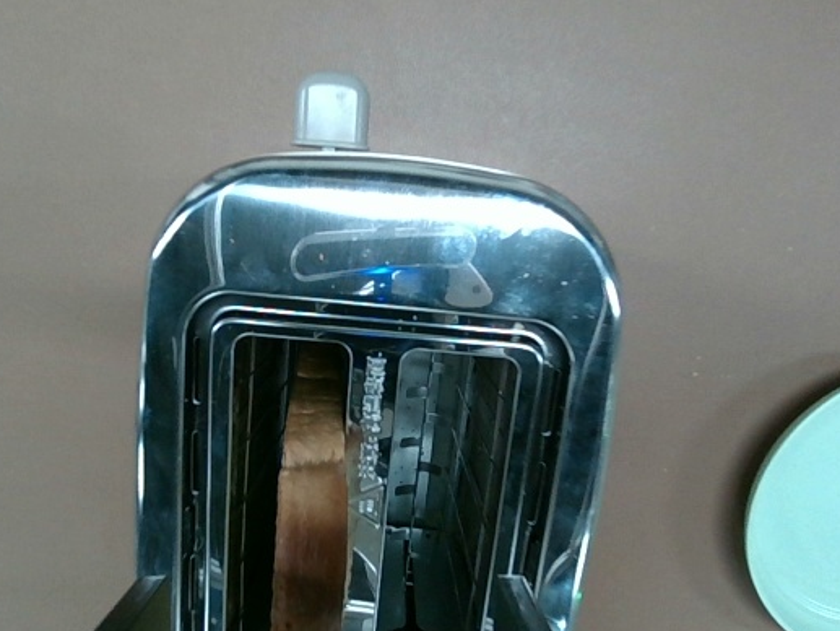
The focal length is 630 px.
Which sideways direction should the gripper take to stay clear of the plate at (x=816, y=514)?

Left

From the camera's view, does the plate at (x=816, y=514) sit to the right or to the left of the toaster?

Right

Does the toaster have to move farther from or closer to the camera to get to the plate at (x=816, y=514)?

Farther

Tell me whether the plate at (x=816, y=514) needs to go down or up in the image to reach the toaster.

Up

